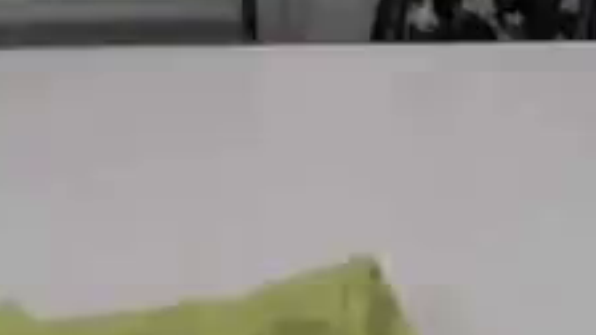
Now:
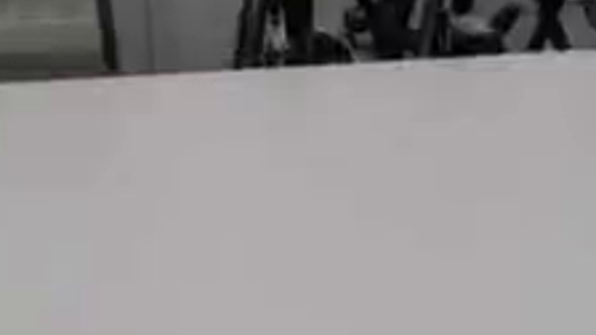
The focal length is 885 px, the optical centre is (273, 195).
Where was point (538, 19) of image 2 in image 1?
out of view
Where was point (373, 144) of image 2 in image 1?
[548, 131]
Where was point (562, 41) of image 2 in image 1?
out of view
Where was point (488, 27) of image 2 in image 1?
out of view
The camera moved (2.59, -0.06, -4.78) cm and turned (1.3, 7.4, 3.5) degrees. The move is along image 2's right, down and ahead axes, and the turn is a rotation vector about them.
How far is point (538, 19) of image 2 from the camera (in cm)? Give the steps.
Same point in image 1: out of view, so can't triangulate
Depth ≈ 140.3 cm
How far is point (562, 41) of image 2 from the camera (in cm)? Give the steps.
Same point in image 1: out of view, so can't triangulate
Depth ≈ 138.7 cm
